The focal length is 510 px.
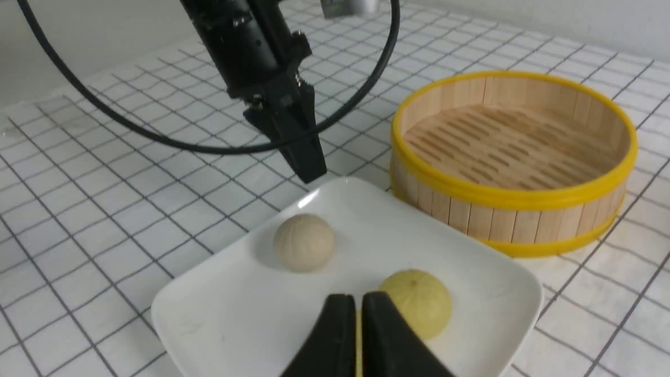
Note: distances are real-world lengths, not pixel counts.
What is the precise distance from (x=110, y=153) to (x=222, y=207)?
0.206 meters

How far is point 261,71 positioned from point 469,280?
231 mm

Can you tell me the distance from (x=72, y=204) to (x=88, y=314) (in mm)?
177

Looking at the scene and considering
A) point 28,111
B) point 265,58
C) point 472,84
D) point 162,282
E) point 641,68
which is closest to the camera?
point 265,58

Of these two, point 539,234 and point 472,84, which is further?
point 472,84

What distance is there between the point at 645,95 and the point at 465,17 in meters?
0.347

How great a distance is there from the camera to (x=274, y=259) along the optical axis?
46.3 centimetres

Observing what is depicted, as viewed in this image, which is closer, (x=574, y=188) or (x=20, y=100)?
(x=574, y=188)

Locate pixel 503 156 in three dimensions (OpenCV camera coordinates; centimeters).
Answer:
(16.7, -3.1, 51.1)

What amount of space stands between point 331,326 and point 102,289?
425 millimetres

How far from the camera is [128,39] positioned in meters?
0.936

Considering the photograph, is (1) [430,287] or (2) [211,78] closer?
(1) [430,287]

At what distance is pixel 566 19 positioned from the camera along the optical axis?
76.6 centimetres

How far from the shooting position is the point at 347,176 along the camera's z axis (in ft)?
1.678

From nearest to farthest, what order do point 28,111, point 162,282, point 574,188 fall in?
point 574,188 → point 162,282 → point 28,111

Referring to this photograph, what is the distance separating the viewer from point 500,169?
0.495 meters

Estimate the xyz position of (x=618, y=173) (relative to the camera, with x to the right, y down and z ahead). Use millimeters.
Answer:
(228, -12, 416)

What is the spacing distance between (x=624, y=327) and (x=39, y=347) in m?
0.453

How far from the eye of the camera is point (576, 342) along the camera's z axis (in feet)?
1.218

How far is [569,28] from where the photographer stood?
2.527 feet

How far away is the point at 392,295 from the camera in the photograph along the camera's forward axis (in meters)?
0.370

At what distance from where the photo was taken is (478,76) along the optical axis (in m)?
0.568

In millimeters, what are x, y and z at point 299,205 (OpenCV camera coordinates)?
(-34, 16, 492)
